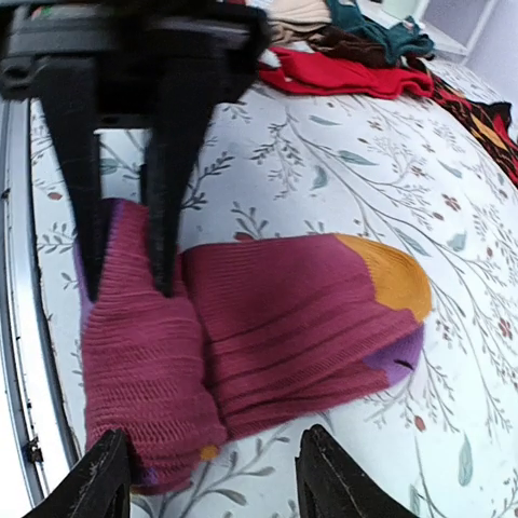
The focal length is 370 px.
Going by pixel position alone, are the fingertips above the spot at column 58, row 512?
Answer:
Yes.
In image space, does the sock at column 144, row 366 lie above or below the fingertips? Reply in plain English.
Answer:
The sock at column 144, row 366 appears above the fingertips in the image.
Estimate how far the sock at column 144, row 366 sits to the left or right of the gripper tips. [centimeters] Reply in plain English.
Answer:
The left-right offset of the sock at column 144, row 366 with respect to the end effector is 2.0 centimeters left.
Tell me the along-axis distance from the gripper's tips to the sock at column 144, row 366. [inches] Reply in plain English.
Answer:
Counting only the direction the gripper points, the sock at column 144, row 366 is ahead of the jaw tips by 0.6 inches.
